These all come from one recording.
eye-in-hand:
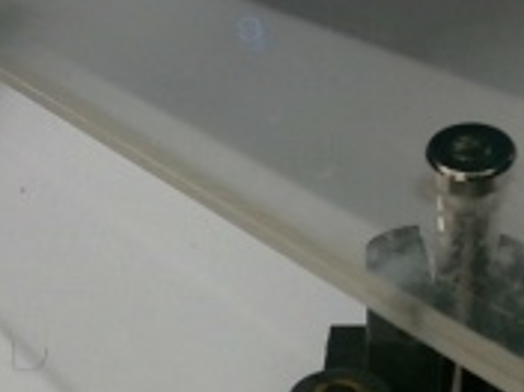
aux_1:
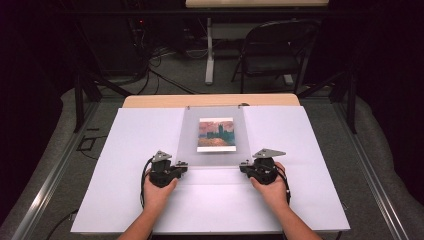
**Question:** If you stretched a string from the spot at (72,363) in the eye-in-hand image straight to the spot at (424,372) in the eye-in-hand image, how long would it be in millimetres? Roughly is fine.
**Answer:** 99 millimeters

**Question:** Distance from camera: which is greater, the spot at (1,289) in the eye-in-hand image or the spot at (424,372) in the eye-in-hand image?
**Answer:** the spot at (1,289) in the eye-in-hand image

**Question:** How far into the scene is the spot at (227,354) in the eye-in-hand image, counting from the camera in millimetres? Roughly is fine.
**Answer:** 134 millimeters

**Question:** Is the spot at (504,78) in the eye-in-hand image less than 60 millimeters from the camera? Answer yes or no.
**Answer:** no

